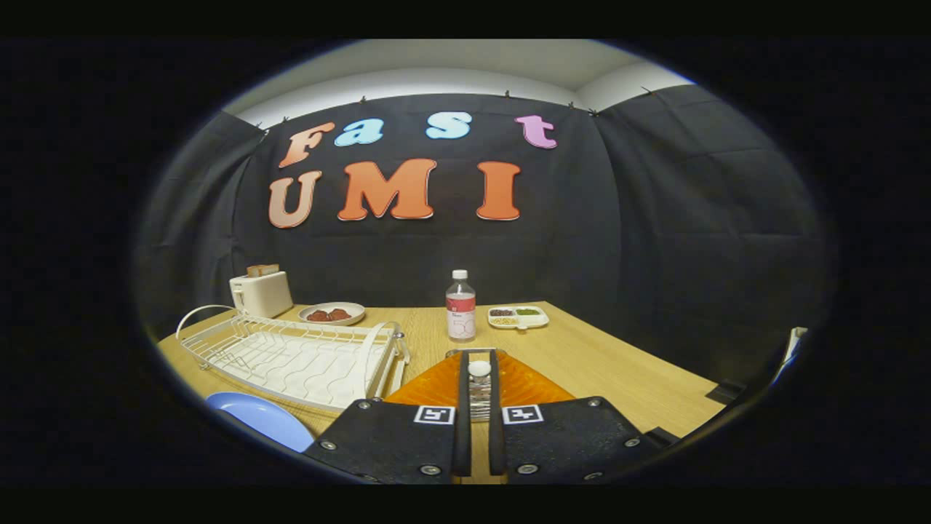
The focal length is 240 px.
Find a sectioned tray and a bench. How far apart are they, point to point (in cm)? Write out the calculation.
Sectioned tray: at (518, 316), depth ~ 61.5 cm
Bench: at (618, 364), depth ~ 34.8 cm
Gap in the image plane ~ 15.9 cm
Depth gap = 61.5 - 34.8 = 26.7 cm
Distance = sqrt(gap in the image plane**2 + depth gap**2) = sqrt(15.9**2 + 26.7**2) = 31.1 cm
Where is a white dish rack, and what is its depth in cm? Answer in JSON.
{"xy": [291, 356], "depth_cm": 31.9}
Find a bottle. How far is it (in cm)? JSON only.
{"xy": [461, 306], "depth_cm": 46.2}
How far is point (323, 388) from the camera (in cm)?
25.5
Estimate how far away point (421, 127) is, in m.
0.719
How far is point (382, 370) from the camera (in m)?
0.287
